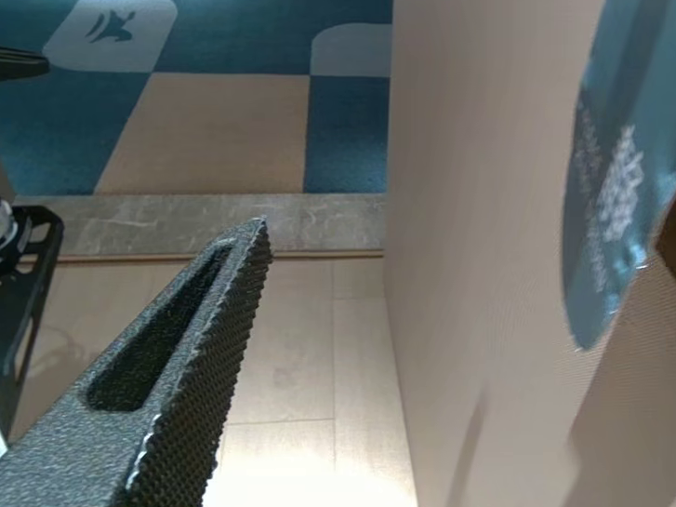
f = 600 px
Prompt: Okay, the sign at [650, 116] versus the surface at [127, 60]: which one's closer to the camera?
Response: It looks like the sign at [650, 116] is nearer.

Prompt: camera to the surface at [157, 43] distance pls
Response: It's about 2473 millimeters away.

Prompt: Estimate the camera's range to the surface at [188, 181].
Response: Around 1758 millimeters.

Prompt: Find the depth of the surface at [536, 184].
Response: Roughly 353 millimeters.

